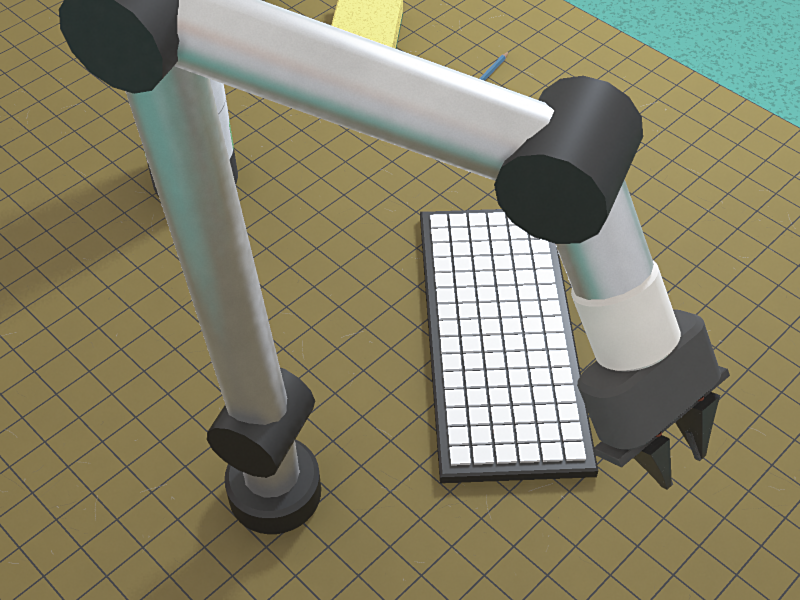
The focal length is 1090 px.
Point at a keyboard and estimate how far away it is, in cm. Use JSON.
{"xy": [501, 353], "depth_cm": 96.0}
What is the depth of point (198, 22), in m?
0.515
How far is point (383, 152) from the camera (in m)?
1.150
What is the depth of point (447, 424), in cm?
91.7
